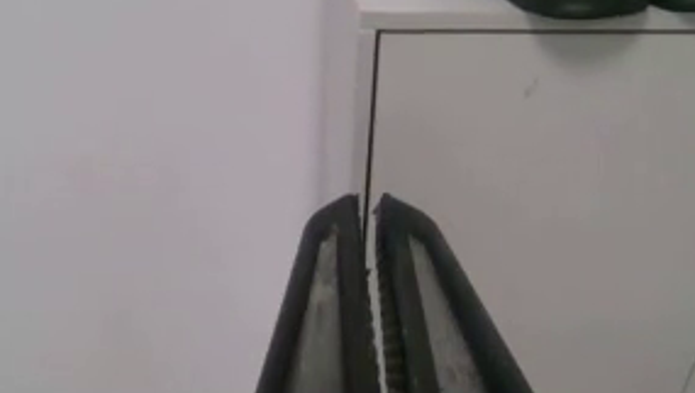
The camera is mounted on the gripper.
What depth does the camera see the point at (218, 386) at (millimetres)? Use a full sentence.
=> In this image, the depth of the point at (218, 386) is roughly 1021 mm.
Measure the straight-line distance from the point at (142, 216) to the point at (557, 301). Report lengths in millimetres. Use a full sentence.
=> Measured in 3D, the distance from the point at (142, 216) to the point at (557, 301) is 480 mm.
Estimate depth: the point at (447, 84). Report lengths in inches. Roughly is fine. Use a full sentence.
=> The point at (447, 84) sits 19 in from the camera.
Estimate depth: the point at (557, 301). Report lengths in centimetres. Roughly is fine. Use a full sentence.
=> From the viewpoint of this photo, the point at (557, 301) is 59 cm away.
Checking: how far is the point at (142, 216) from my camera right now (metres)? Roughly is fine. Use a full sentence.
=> The range from the camera to the point at (142, 216) is 0.87 m.
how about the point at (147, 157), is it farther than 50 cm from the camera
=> yes
